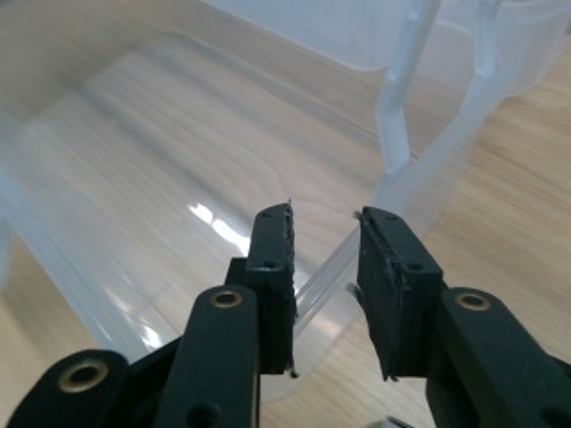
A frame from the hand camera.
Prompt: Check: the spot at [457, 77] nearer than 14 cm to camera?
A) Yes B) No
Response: B) No

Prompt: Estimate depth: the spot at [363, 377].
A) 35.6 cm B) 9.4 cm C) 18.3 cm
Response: C) 18.3 cm

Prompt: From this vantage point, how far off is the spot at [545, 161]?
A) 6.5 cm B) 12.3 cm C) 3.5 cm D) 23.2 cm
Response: D) 23.2 cm

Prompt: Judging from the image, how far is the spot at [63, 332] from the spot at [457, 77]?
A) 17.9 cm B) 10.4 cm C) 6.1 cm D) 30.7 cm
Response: D) 30.7 cm

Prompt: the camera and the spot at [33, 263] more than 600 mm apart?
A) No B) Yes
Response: A) No

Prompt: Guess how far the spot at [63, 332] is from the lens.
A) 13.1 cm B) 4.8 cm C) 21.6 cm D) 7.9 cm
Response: C) 21.6 cm

